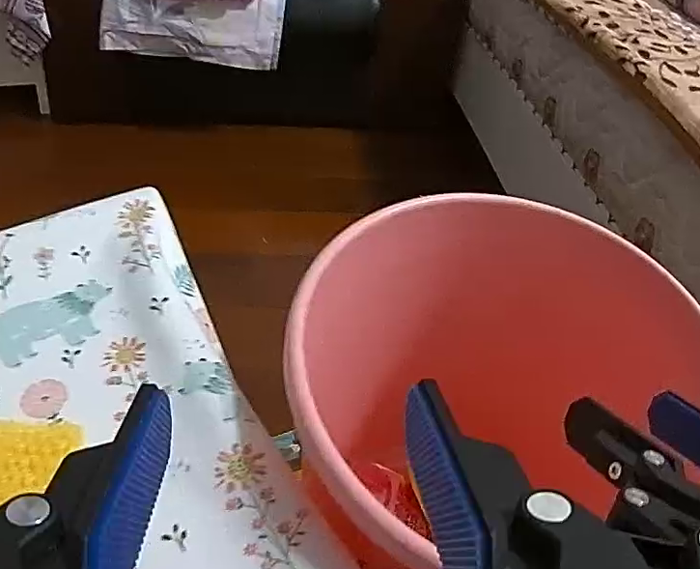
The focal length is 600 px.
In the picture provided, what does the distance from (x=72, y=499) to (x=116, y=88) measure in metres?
1.30

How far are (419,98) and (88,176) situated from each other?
0.74 metres

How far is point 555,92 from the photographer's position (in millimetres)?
857

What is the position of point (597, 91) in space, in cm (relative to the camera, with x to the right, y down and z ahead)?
(34.7, -25.9, 74.4)

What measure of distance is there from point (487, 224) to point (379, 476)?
0.644ft

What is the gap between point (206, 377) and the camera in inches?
10.08

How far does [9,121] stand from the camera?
1.26m

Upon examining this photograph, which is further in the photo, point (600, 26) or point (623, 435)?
point (600, 26)

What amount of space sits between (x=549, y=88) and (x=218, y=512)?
85.3 centimetres

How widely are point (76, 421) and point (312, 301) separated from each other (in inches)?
4.62

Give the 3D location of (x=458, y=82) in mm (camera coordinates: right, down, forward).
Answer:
(252, -454, 1288)

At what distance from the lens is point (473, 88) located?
1.20 meters

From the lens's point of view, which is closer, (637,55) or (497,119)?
(637,55)

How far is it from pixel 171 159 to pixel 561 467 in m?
1.05

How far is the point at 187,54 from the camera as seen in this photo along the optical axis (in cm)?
110.0

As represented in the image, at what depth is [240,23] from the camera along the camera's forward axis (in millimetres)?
1071

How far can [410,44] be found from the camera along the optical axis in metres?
1.19

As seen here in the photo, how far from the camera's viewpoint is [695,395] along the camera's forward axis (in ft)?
0.89

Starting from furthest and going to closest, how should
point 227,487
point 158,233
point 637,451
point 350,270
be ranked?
point 158,233
point 350,270
point 227,487
point 637,451

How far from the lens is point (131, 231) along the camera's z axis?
313 millimetres

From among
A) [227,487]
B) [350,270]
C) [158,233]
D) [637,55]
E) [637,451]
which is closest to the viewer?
[637,451]

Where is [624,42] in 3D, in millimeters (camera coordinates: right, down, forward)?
(376, -315, 693)
